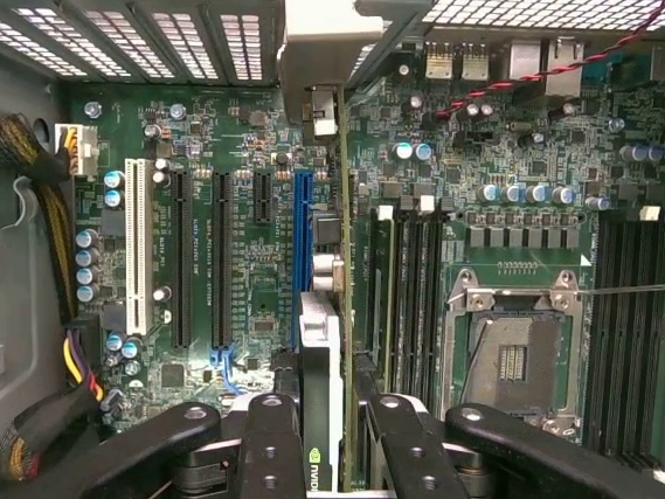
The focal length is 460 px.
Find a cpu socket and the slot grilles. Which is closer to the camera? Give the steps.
Cpu socket: pixel (517, 352), depth ≈ 24.8 cm
Slot grilles: pixel (154, 40), depth ≈ 16.1 cm
Depths: 16.1 < 24.8
Answer: slot grilles
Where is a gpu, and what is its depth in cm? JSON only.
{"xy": [318, 339], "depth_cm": 13.3}
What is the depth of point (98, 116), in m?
0.228
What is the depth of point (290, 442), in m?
0.088
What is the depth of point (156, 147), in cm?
23.1
